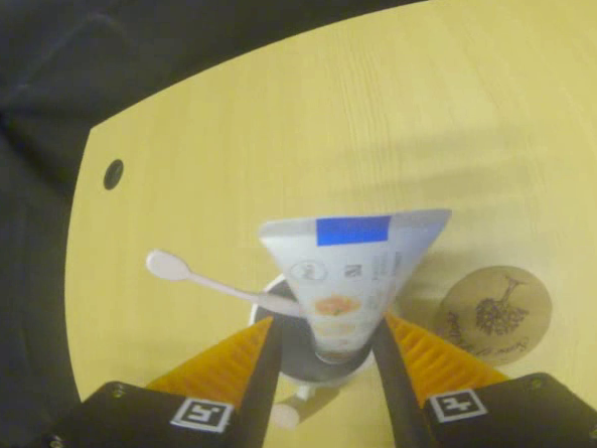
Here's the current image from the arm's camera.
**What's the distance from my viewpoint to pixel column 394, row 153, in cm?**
Looks like 28.6 cm.

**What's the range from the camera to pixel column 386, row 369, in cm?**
About 11.5 cm from the camera.

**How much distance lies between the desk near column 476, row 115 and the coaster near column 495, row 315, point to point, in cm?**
About 20.7 cm, straight-line.

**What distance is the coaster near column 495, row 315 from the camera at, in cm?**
It's roughly 21.1 cm from the lens.

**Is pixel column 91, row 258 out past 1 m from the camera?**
No

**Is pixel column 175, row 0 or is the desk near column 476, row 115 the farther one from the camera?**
Pixel column 175, row 0 is deeper.

